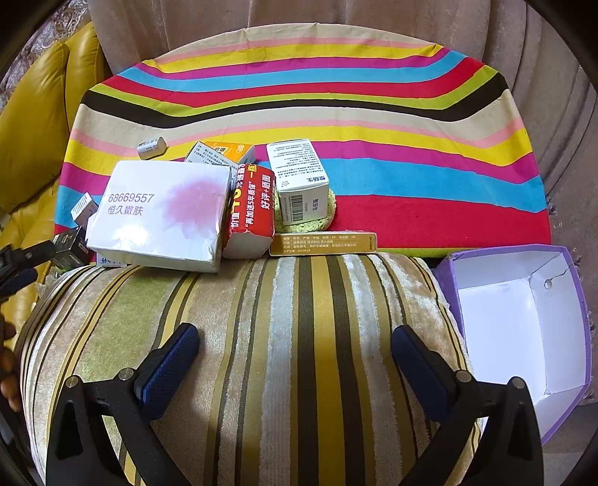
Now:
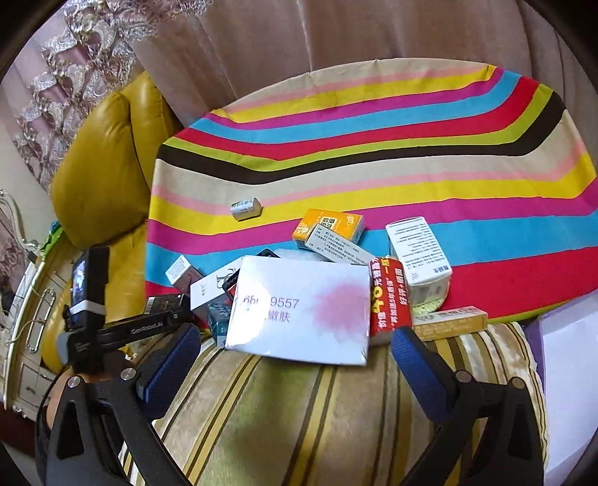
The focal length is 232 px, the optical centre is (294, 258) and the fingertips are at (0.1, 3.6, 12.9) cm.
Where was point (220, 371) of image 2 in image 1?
[95, 288]
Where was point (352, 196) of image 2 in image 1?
[252, 134]
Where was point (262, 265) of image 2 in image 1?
[130, 166]
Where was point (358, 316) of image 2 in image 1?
[210, 212]
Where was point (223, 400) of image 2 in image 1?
[92, 314]
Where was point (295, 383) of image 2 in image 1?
[154, 294]
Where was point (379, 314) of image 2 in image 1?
[233, 215]
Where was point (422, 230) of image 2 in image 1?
[304, 148]
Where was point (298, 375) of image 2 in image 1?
[158, 286]
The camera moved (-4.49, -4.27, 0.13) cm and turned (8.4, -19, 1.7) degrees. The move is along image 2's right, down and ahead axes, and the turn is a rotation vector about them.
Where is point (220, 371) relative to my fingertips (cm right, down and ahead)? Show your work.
Match in image 1: (95, 288)
Lens distortion: too large to triangulate
Estimated depth: about 16.9 cm
Right of the camera: about -6.1 cm
Down from the camera: about 9.3 cm
From the fingertips = (right, down, depth) - fingertips = (-6.1, 9.3, 16.9) - (0.1, 3.6, 12.9) = (-6.2, 5.7, 4.0) cm
Between the fingers? no
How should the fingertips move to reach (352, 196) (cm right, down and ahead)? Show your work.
Match in image 1: (252, 134)
Lens distortion: too large to triangulate
Estimated depth: about 32.6 cm
Right of the camera: about 8.6 cm
Down from the camera: about -9.2 cm
From the fingertips = (right, down, depth) - fingertips = (8.6, -9.2, 32.6) - (0.1, 3.6, 12.9) = (8.5, -12.8, 19.7) cm
Between the fingers? no
